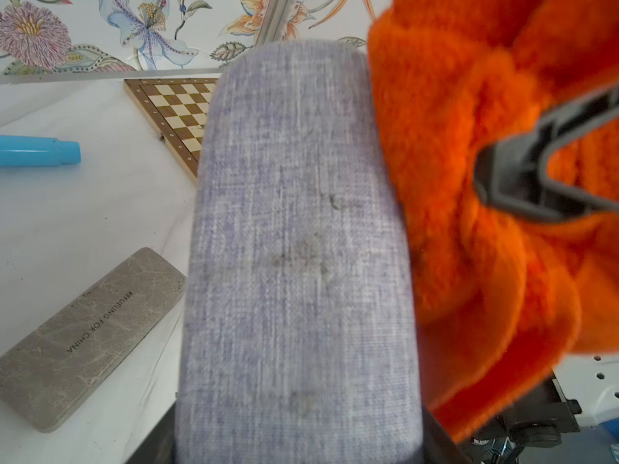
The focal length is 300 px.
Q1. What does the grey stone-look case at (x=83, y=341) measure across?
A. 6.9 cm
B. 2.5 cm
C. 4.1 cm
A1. A

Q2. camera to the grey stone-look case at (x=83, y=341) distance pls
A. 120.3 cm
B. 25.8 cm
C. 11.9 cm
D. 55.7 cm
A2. B

